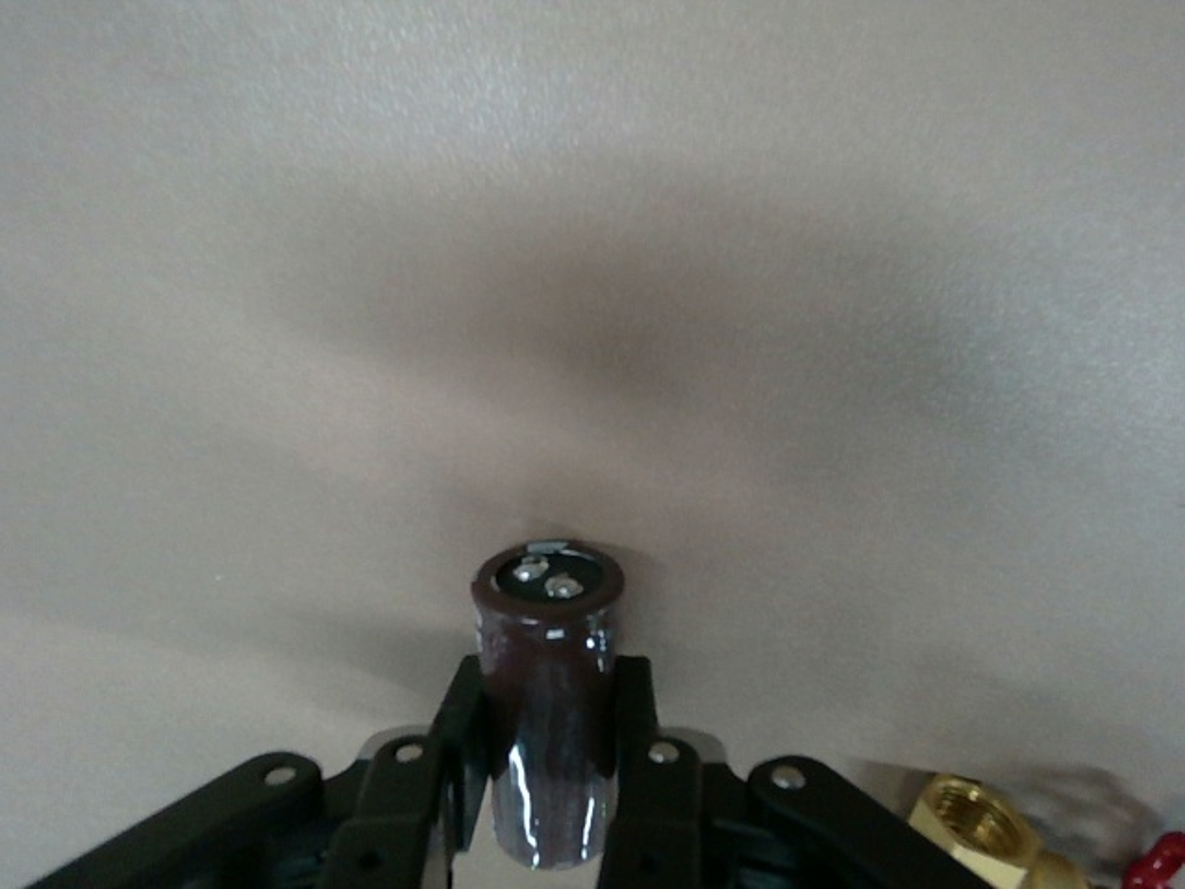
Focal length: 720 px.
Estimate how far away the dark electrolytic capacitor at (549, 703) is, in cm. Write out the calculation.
Actual size: about 2.4 cm
Edge pixels: (489, 703), (613, 703)
Size in the image = 613 - 489 = 124 px
Depth = focal length * actual size / size in the image = 720 * 2.4 / 124 = 13.9 cm
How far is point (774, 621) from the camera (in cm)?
16.2
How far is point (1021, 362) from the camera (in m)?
0.14
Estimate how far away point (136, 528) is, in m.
0.16
